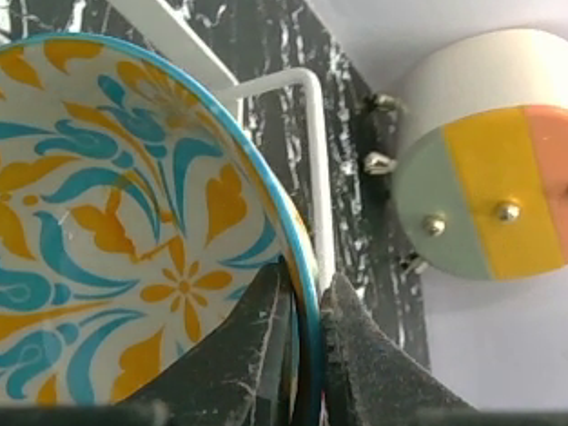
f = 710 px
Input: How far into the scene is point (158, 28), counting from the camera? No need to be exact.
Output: 9 in
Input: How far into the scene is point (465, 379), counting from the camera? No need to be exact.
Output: 35 in
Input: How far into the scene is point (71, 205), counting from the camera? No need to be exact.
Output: 7 in
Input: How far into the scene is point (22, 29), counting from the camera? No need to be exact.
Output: 13 in
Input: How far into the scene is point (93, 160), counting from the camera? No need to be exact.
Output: 7 in
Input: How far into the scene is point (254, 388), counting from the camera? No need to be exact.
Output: 3 in
